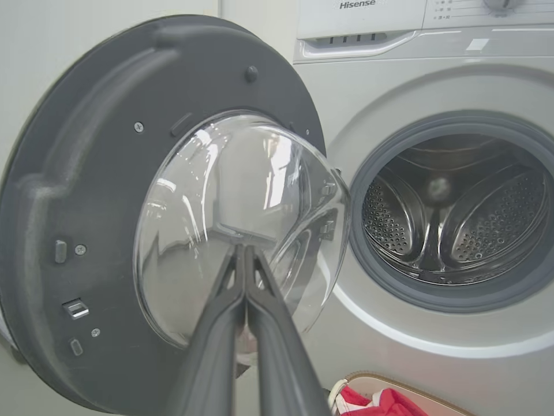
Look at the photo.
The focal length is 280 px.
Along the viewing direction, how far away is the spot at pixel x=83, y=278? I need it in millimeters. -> It's 177 mm away.
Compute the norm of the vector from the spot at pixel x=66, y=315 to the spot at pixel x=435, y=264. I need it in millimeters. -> The distance is about 831 mm.
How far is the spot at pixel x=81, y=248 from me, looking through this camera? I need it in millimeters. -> Maybe 173 mm.
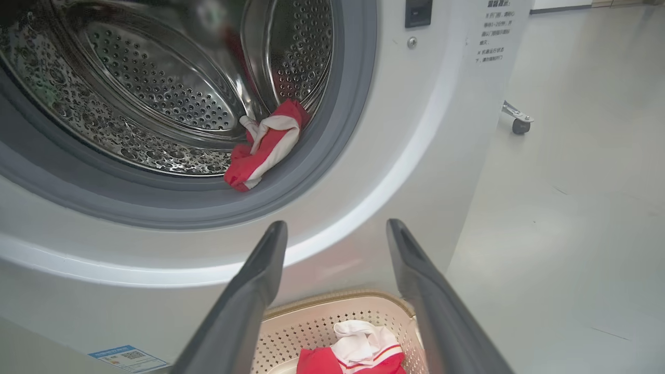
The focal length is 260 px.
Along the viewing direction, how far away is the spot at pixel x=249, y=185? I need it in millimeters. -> It's 266 mm away.
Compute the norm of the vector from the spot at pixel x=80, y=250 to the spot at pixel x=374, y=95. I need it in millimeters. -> The distance is about 322 mm.
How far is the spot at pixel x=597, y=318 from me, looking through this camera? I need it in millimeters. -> Maybe 411 mm.
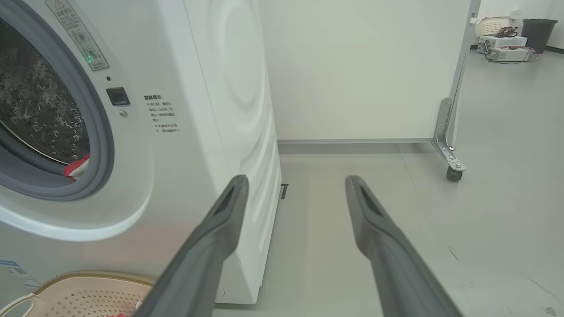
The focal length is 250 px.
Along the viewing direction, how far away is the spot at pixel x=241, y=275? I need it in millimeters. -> It's 445 mm away.
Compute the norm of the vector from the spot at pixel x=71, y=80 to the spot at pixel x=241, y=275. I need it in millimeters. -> The distance is about 382 mm.
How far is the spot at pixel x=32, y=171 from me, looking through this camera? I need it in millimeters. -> Maybe 433 mm.
